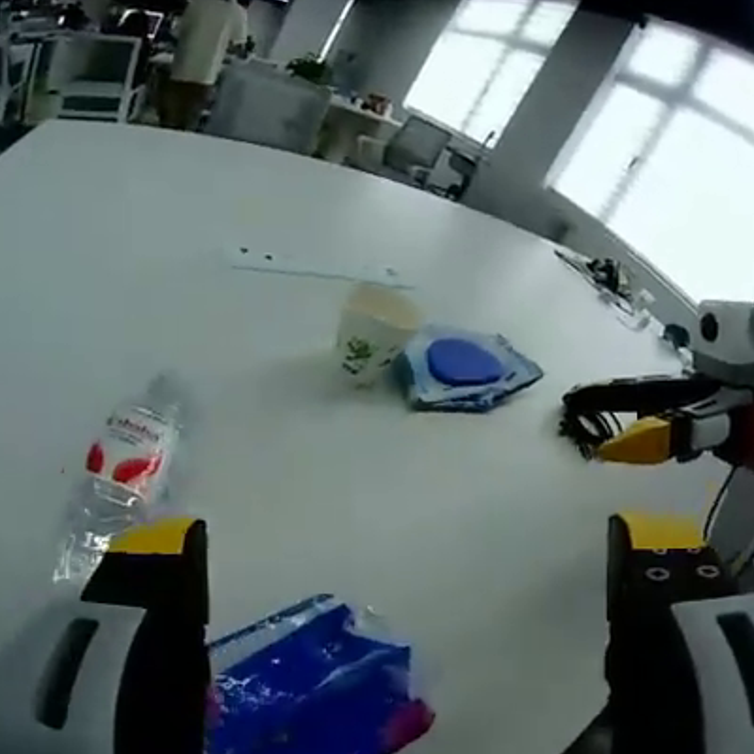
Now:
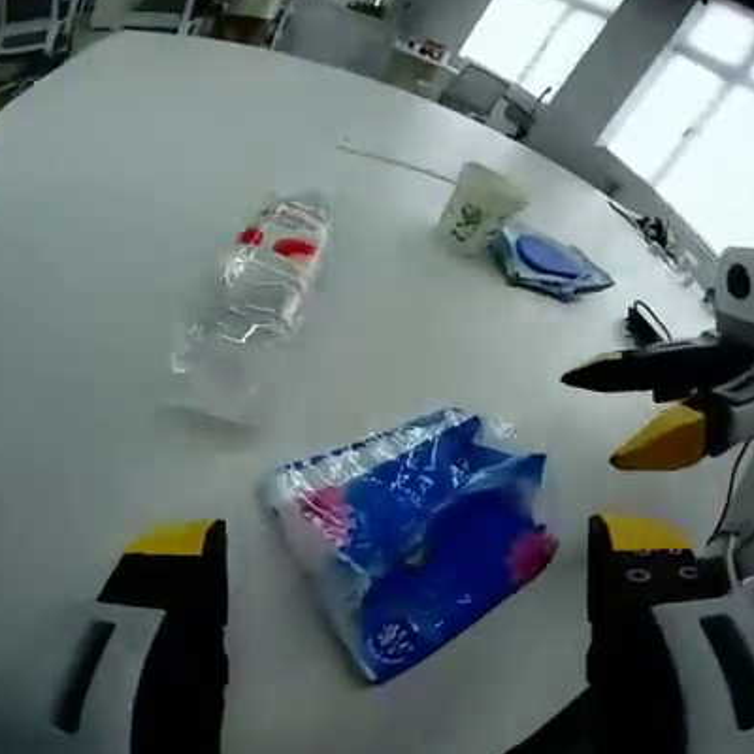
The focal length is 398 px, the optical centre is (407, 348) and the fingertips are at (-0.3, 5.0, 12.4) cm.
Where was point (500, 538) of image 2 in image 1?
[371, 714]
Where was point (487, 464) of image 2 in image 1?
[352, 656]
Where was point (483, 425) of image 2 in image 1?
[353, 612]
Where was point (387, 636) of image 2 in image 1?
out of view
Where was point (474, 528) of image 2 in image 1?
[342, 709]
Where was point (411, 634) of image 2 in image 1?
out of view
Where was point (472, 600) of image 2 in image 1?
out of view
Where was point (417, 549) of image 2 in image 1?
[283, 730]
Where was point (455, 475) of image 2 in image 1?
[325, 661]
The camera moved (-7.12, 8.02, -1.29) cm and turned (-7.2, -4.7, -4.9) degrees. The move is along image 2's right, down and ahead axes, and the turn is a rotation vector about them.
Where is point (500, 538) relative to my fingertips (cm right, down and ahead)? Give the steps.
Match in image 1: (371, 714)
Lens distortion: too large to triangulate
Depth by eye ≈ 18.7 cm
Right of the camera ≈ 4.8 cm
Down from the camera ≈ 9.9 cm
Offset = (right, down, depth) - fingertips = (4.8, 9.9, 18.7) - (-0.3, 5.0, 12.4) = (5.1, 4.9, 6.3) cm
Between the fingers? no
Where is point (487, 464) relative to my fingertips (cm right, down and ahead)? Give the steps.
Match in image 1: (352, 656)
Lens distortion: too large to triangulate
Depth by eye ≈ 21.0 cm
Right of the camera ≈ 4.4 cm
Down from the camera ≈ 6.4 cm
Offset = (right, down, depth) - fingertips = (4.4, 6.4, 21.0) - (-0.3, 5.0, 12.4) = (4.7, 1.4, 8.6) cm
Between the fingers? no
